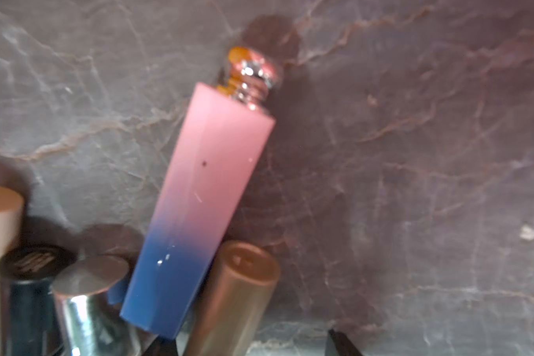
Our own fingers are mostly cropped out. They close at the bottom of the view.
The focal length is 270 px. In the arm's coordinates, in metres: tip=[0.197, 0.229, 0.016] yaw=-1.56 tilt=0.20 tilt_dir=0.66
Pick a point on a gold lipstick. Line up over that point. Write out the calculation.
Gold lipstick: pixel (234, 296)
Where the gripper would land: (250, 350)
Error right in the picture ≈ -0.003 m
Error up in the picture ≈ 0.028 m
Picture right, in the arm's axes = (cos(yaw), sin(yaw)) = (cos(-1.56), sin(-1.56)) = (0.011, -1.000)
Picture up, in the arm's axes = (-sin(yaw), cos(yaw)) = (1.000, 0.011)
Move = error right × picture right + error up × picture up = -0.003 × (0.011, -1.000) + 0.028 × (1.000, 0.011) = (0.028, 0.003) m
New position = tip + move = (0.197, 0.229) + (0.028, 0.003) = (0.225, 0.232) m
Length of the move = √(0.028² + 0.003²) = 0.028 m
Lined up before the move (within 0.02 m)? 0.028 ≥ 0.02, so no
